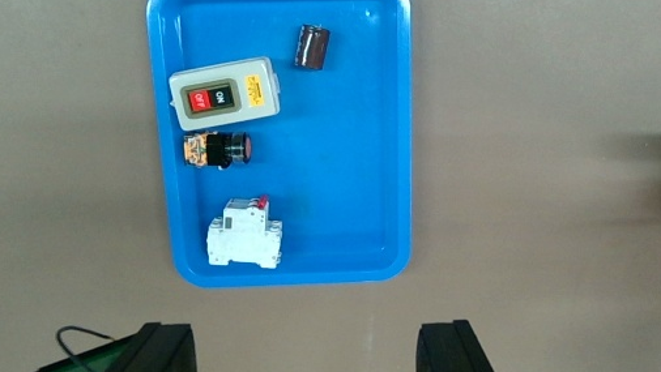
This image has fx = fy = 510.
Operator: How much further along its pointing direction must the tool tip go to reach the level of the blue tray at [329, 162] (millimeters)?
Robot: 408
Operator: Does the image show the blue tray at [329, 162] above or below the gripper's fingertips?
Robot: above
